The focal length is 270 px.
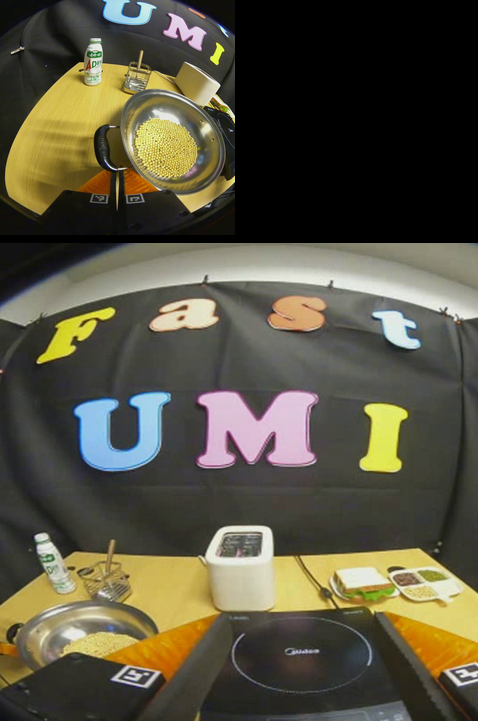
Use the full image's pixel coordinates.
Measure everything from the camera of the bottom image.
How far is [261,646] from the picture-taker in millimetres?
326

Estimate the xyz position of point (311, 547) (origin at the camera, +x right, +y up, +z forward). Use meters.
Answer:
(0.248, -0.255, 0.886)

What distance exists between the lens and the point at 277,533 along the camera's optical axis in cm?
88.5

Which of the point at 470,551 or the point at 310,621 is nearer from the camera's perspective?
the point at 310,621

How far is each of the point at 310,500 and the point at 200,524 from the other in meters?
0.379

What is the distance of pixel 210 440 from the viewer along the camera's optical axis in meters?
0.840

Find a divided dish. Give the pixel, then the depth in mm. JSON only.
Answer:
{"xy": [425, 584], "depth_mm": 476}

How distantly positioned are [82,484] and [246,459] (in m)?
0.648

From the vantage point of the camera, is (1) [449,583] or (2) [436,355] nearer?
(1) [449,583]

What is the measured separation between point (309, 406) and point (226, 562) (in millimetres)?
593

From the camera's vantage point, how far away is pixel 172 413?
831 mm

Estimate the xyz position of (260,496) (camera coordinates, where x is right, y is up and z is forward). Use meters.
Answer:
(0.067, -0.053, 0.864)

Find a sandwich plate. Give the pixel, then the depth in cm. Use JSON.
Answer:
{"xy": [363, 584], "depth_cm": 47.0}

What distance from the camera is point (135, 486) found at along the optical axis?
890 mm

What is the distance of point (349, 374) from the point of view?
76.2 cm

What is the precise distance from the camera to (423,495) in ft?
2.688

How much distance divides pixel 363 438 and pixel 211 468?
49.7 cm

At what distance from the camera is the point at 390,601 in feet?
1.461

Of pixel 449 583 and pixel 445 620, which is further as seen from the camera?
pixel 449 583

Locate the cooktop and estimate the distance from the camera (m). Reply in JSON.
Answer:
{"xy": [300, 673], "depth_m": 0.254}

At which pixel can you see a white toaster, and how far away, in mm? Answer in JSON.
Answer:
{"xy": [240, 568], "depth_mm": 448}

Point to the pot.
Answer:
[85, 628]
